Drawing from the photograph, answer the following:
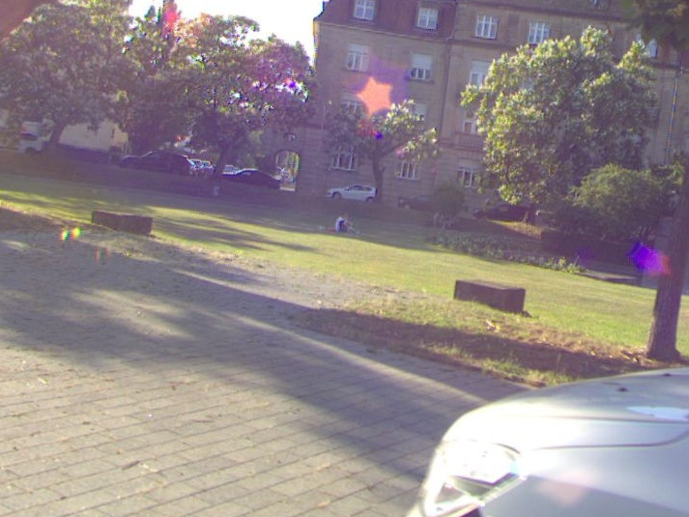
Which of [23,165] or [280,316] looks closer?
[280,316]

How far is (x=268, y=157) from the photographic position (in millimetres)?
79806

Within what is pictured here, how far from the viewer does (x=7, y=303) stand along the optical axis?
846 cm

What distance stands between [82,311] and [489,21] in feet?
242

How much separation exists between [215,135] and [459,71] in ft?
84.6

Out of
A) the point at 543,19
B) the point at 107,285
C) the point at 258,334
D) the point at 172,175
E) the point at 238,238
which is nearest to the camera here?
the point at 258,334

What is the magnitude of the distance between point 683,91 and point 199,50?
39.2 metres

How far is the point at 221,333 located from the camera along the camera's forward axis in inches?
317

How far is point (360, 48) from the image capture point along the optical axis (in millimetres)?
79549

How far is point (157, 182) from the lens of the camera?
201 ft

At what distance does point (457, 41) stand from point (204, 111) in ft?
87.9

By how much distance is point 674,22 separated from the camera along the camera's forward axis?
7453 mm

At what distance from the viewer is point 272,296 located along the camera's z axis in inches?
410

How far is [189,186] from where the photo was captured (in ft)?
196

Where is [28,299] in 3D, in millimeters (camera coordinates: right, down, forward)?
(-2697, 324, 8743)

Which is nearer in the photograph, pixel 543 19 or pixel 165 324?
pixel 165 324

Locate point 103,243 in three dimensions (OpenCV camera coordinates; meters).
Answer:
(-3.20, -0.22, 13.43)

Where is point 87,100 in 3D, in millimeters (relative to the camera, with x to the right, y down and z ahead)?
(-14866, -8997, 58083)

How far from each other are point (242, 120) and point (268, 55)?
4942 millimetres

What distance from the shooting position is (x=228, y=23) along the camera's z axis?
5879 centimetres

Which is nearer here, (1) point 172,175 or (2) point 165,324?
(2) point 165,324

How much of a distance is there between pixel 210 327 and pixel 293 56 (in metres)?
55.9

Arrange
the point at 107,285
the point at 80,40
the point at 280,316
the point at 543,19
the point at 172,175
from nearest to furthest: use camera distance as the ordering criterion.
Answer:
the point at 280,316 < the point at 107,285 < the point at 80,40 < the point at 172,175 < the point at 543,19
